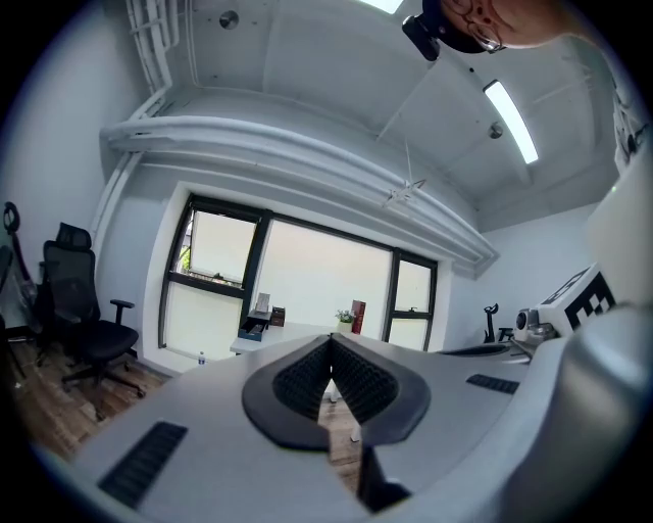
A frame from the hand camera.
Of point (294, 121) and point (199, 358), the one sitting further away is point (294, 121).
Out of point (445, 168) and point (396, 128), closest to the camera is point (396, 128).
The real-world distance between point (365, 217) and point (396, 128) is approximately 139cm.
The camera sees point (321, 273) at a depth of 169cm.
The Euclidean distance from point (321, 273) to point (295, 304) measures 44cm.
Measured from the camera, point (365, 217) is 158cm away.
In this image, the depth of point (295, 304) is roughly 156cm.
